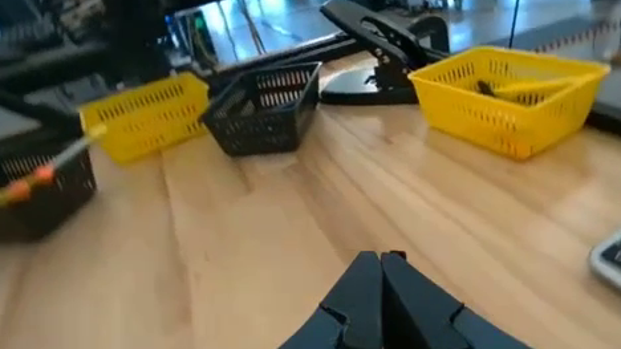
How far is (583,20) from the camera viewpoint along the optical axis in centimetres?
326.2

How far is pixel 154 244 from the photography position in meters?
0.38

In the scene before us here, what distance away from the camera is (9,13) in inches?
180.82

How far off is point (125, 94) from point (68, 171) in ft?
0.64

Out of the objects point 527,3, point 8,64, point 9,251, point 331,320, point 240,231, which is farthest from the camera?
point 527,3

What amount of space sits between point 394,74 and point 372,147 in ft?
0.41

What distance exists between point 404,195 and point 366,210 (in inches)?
1.38

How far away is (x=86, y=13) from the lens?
48.7 cm

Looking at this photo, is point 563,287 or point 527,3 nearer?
point 563,287

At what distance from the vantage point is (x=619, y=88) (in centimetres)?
220.6

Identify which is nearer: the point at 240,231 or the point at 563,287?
the point at 563,287

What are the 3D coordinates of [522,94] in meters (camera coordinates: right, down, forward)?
(0.221, -0.083, 0.436)

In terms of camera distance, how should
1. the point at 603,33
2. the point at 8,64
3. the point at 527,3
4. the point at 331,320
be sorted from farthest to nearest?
the point at 527,3 > the point at 603,33 > the point at 8,64 > the point at 331,320

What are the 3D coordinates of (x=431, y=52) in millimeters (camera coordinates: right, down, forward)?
(178, -178, 624)

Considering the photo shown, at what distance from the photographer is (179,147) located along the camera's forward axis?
0.56 m

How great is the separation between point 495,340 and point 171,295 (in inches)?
11.59

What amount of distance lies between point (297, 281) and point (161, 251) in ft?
0.45

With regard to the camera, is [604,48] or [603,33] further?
[603,33]

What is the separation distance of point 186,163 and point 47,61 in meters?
0.66

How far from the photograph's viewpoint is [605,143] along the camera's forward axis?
0.36 metres

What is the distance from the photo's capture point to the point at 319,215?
364mm

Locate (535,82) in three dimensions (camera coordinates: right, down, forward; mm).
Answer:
(228, -93, 423)

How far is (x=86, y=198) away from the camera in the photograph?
0.47 meters
